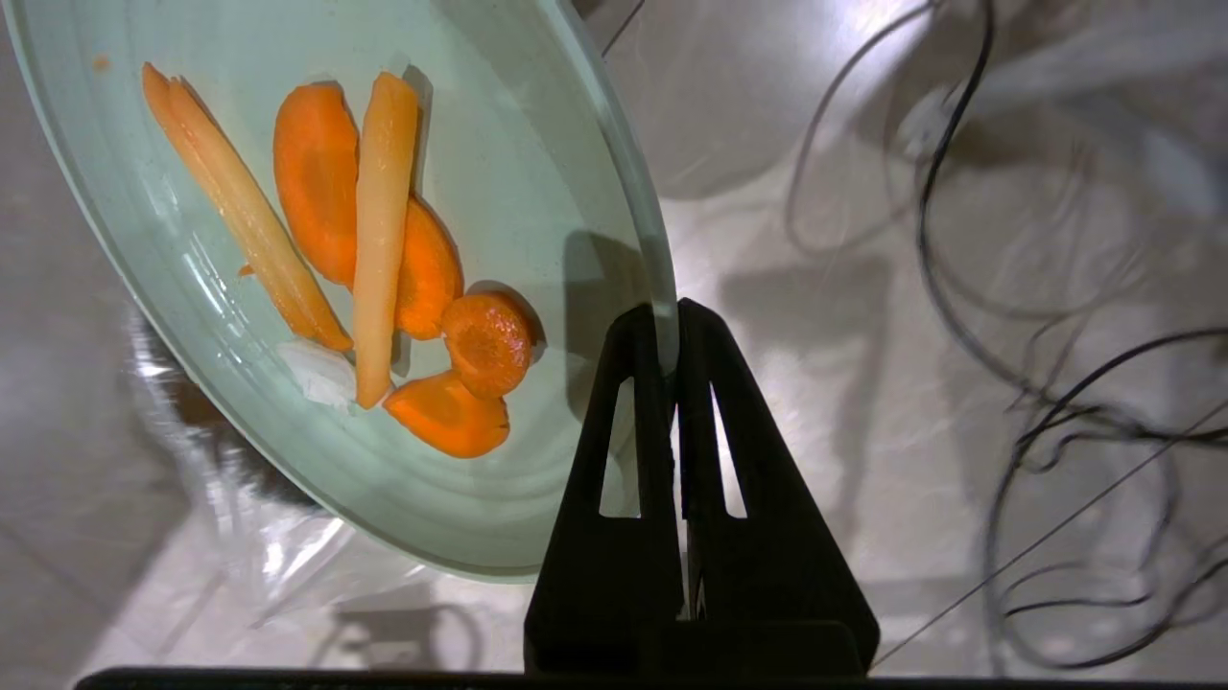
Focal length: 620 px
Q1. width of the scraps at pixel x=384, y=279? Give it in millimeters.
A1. 11 millimeters or so.

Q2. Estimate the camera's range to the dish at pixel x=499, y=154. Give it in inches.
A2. The camera is 5.4 inches from the dish at pixel x=499, y=154.

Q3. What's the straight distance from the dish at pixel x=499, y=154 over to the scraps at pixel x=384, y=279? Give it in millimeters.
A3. I get 43 millimeters.

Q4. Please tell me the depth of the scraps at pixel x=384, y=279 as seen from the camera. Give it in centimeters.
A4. The camera is 15.1 centimeters from the scraps at pixel x=384, y=279.

